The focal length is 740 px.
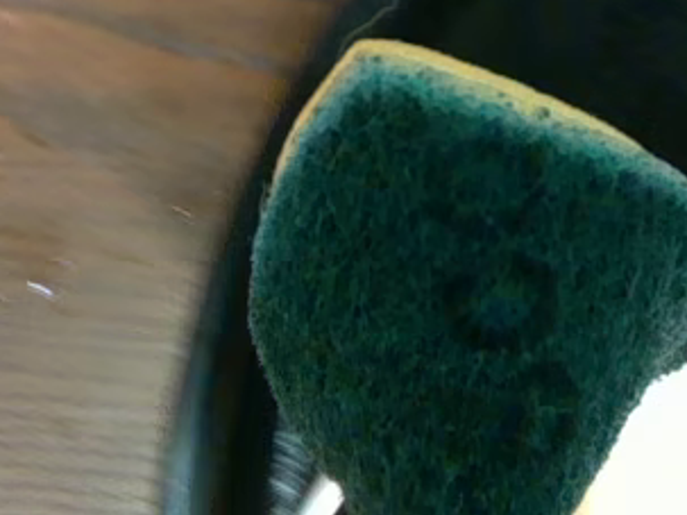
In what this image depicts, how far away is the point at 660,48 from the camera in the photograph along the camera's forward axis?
12.6 cm

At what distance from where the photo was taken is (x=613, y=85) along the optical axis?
0.419 ft

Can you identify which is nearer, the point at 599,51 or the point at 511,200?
the point at 511,200

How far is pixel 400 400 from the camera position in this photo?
6.6cm

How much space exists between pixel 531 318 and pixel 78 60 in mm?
105

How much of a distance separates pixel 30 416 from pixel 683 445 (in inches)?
4.88

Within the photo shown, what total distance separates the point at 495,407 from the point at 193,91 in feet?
0.305

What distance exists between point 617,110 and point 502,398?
8.4 centimetres

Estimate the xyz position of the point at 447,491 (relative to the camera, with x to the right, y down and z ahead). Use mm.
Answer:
(9, 21, 65)

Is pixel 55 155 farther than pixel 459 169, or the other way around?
pixel 55 155

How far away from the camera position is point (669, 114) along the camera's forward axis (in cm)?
12.8

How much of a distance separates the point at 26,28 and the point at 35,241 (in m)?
0.038

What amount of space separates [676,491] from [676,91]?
0.078 m

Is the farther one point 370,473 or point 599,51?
point 599,51

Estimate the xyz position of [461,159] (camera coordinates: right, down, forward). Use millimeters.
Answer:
(10, -8, 61)

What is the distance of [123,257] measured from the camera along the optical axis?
14.1 centimetres

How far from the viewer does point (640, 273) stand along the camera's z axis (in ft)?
0.206

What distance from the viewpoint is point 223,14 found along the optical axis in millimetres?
134

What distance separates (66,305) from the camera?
14.2 cm

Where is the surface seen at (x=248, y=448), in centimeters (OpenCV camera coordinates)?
(-1.7, 3.5, 14.2)

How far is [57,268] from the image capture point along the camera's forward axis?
141 mm
